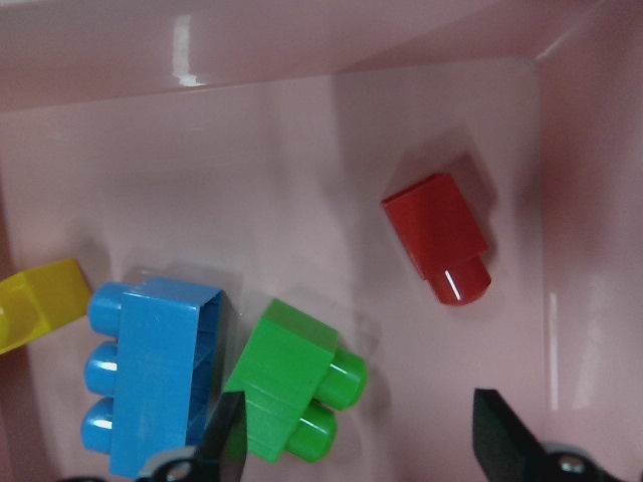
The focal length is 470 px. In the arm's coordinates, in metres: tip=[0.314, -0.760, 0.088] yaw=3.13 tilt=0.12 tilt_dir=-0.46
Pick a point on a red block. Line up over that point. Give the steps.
Red block: pixel (429, 215)
Going straight down, the gripper lands at: (363, 342)
Offset right in the image ~ 0.031 m
Offset up in the image ~ 0.065 m
Image right, in the arm's axes = (cos(yaw), sin(yaw)) = (cos(3.13), sin(3.13)) = (-1.000, 0.012)
Image up, in the arm's axes = (-sin(yaw), cos(yaw)) = (-0.012, -1.000)
Move = offset right * image right + offset up * image up = 0.031 * (-1.000, 0.012) + 0.065 * (-0.012, -1.000) = (-0.032, -0.065) m
Target = tip + move = (0.314, -0.760) + (-0.032, -0.065) = (0.282, -0.825) m
Length of the move = sqrt((-0.032)**2 + (-0.065)**2) = 0.072 m
Lined up already (within 0.02 m)? 0.072 >= 0.02, so no
